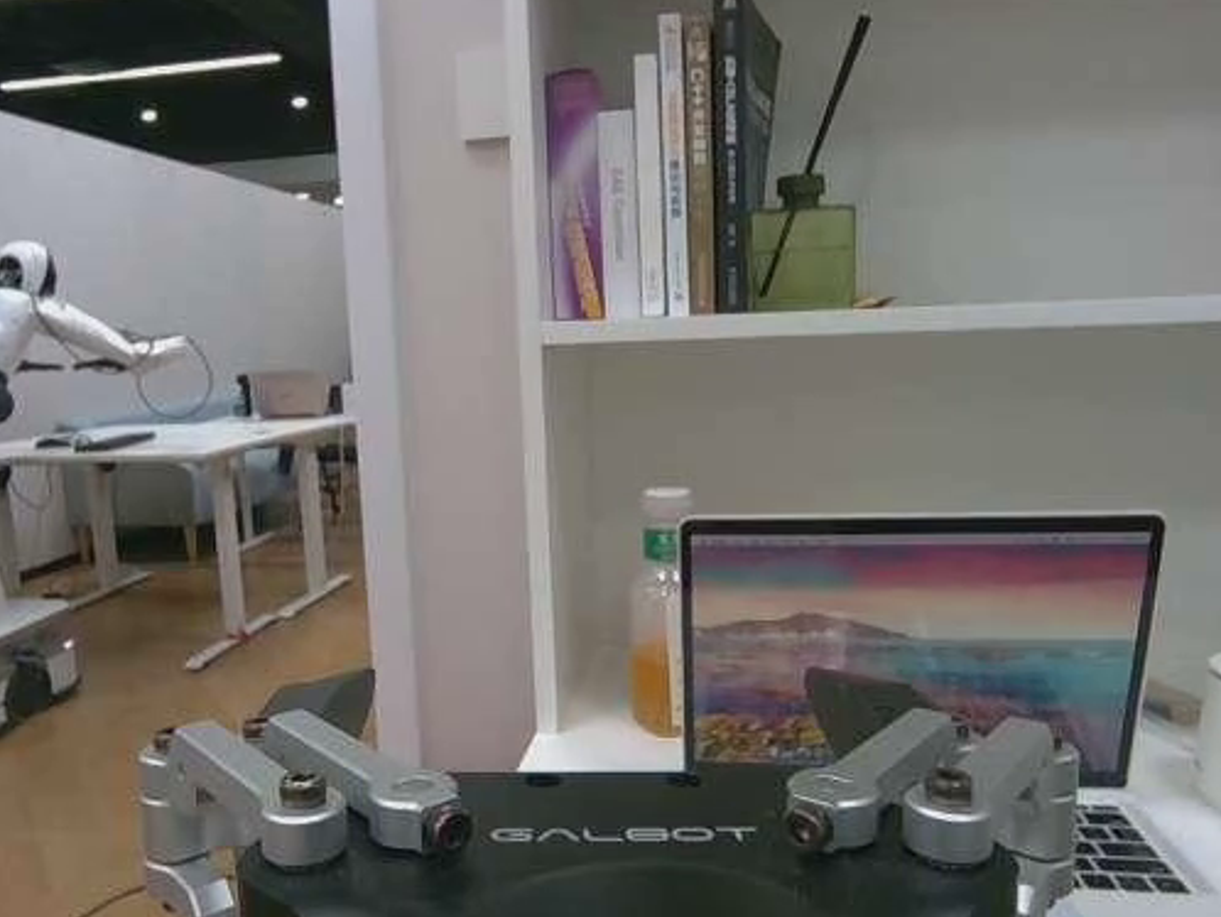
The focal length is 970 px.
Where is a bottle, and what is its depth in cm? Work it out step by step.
Pixel: (650, 712)
Opposite edges: (652, 731), (663, 488)
Apparent span = √((663 − 652)² + (731 − 488)²) = 243 px
True span ≈ 20.3 cm
Distance = focal length × true span ÷ apparent span = 970 × 20.3 ÷ 243 = 81.0 cm
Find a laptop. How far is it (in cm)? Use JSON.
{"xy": [1006, 614], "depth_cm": 62.4}
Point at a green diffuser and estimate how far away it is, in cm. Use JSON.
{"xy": [802, 243], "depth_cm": 82.3}
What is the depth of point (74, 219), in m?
4.602
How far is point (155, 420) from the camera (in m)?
4.131
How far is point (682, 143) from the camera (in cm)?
77.3
